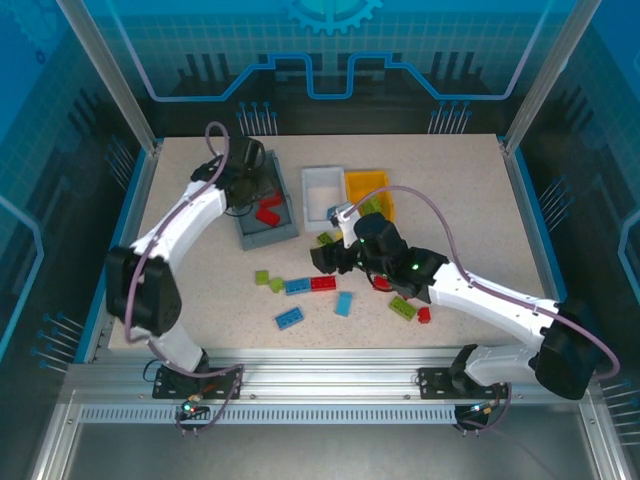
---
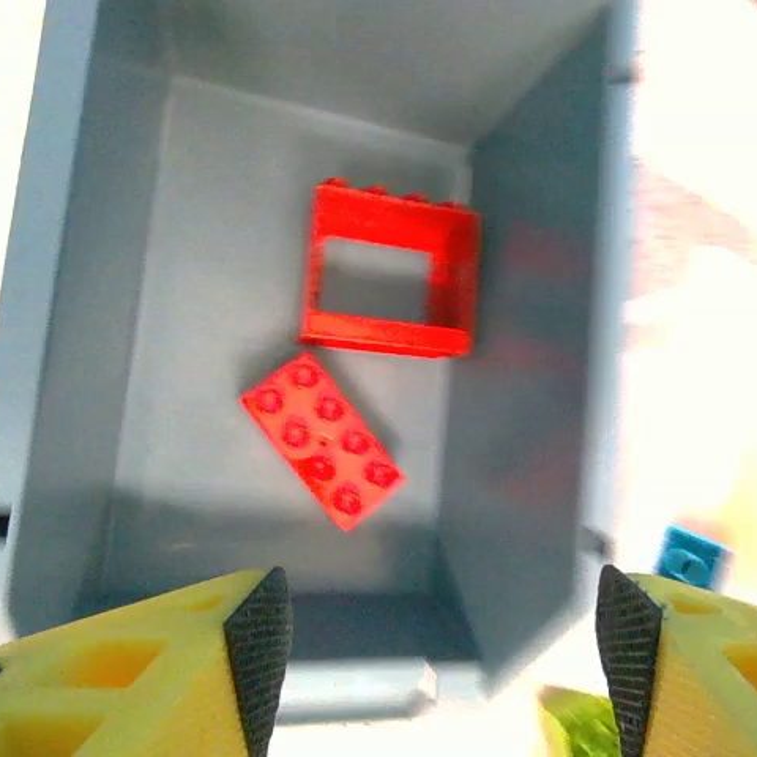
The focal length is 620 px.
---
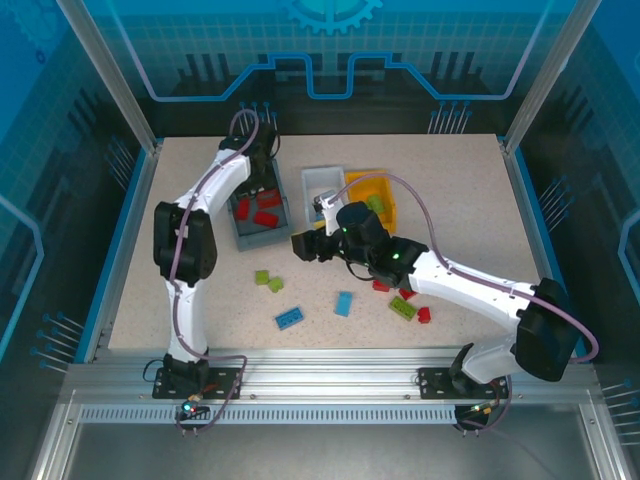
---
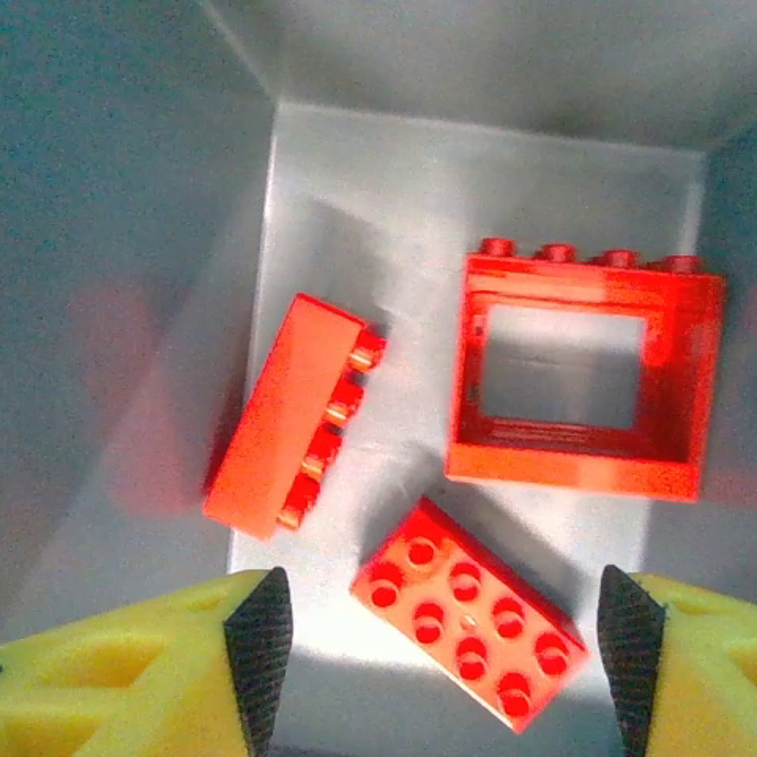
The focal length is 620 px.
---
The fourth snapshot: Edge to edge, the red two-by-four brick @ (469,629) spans 1.2 inches.
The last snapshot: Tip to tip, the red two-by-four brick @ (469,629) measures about 2.6 inches.
